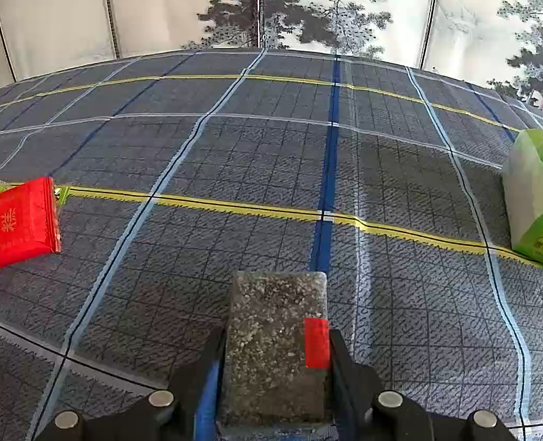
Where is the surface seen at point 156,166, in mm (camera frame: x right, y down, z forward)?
(-80, -39, 214)

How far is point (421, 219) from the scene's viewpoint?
0.582 ft

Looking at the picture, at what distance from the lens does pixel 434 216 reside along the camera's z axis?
181 millimetres

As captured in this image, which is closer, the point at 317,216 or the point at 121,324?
the point at 121,324

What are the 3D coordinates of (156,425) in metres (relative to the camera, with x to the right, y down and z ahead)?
(-0.027, 0.047, 0.060)

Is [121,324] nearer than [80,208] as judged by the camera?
Yes

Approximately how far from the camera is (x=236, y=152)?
224 mm

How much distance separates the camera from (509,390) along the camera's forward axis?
99 mm

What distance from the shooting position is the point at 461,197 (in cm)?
19.6

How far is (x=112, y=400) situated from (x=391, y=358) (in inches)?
4.54

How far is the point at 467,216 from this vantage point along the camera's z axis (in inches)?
7.15

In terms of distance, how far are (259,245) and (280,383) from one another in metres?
0.08

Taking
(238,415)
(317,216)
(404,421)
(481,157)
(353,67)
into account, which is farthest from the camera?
(353,67)

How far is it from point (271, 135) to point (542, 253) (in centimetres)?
20.9

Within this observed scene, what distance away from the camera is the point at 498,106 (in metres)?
0.35

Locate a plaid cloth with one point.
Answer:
[385,183]

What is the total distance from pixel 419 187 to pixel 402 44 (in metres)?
0.84

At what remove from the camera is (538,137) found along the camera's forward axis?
15.8 cm

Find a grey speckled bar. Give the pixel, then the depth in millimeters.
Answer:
(275, 352), 96 millimeters
